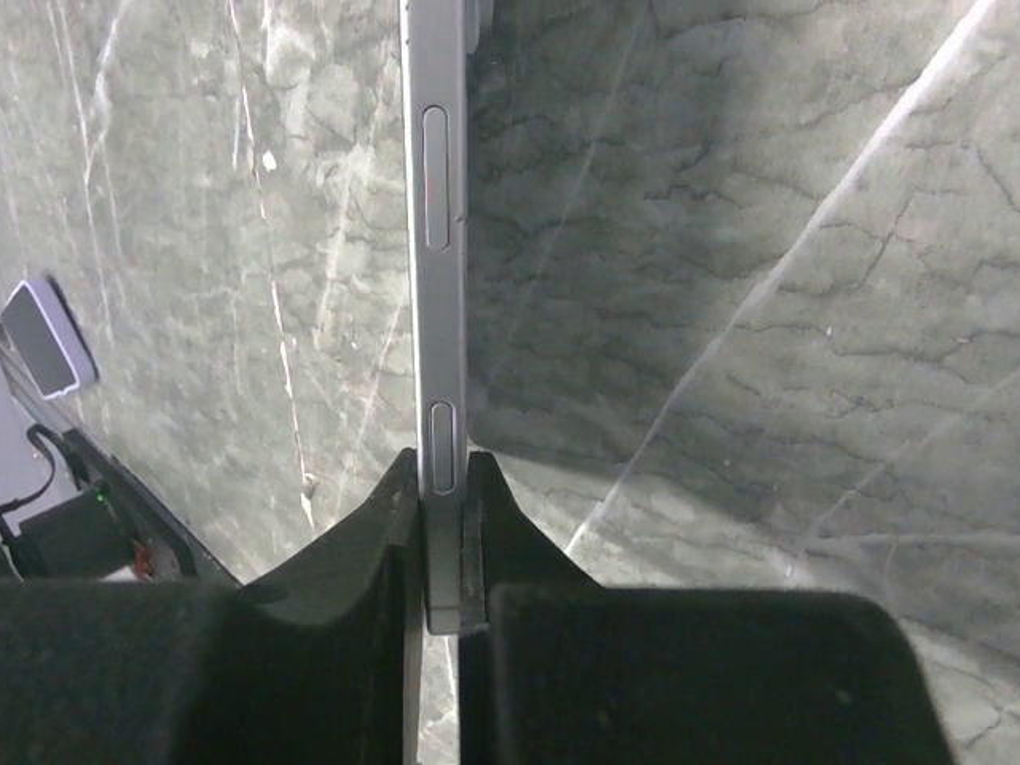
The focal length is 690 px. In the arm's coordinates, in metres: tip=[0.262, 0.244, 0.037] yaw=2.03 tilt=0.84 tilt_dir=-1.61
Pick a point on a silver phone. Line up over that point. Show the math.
Silver phone: pixel (429, 112)
Going straight down, the gripper lands at: (536, 416)
Offset right in the picture: about 0.021 m, after correcting for the viewing angle (in raw pixels, the point is left of the landing spot)
Offset up in the picture: about 0.077 m
Picture right, in the arm's axes = (cos(yaw), sin(yaw)) = (cos(2.03), sin(2.03)) = (-0.443, 0.896)
Picture up, in the arm's axes = (-sin(yaw), cos(yaw)) = (-0.896, -0.443)
Move = offset right * picture right + offset up * picture up = 0.021 * (-0.443, 0.896) + 0.077 * (-0.896, -0.443) = (-0.078, -0.015) m
New position = tip + move = (0.262, 0.244) + (-0.078, -0.015) = (0.184, 0.229) m
Distance to move = sqrt((-0.078)^2 + (-0.015)^2) = 0.079 m
Lined up already (within 0.02 m)? 0.079 >= 0.02, so no
